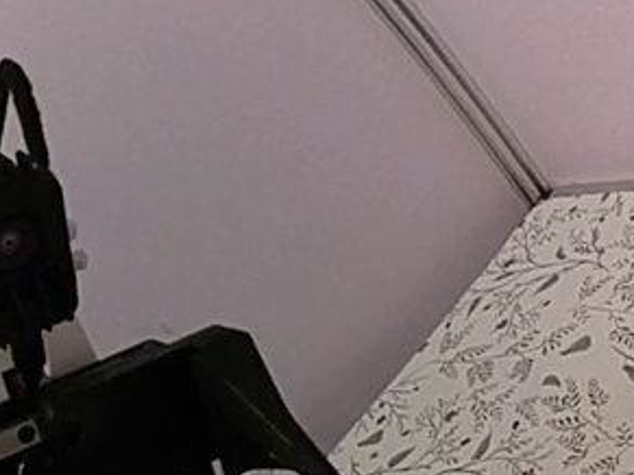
1. Give me the range from the camera to the spot at pixel (617, 118). Answer in inches. Return JSON.
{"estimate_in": 28.5}
2. distance camera the spot at pixel (27, 264)
Answer in inches. Return JSON.
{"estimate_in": 7.7}
3. How much distance separates the camera from the spot at pixel (127, 53)? Answer in inches. Return JSON.
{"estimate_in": 28.6}
4. How far is the spot at pixel (197, 164) from me, looking through this camera? Answer in inches. Return JSON.
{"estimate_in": 29.7}
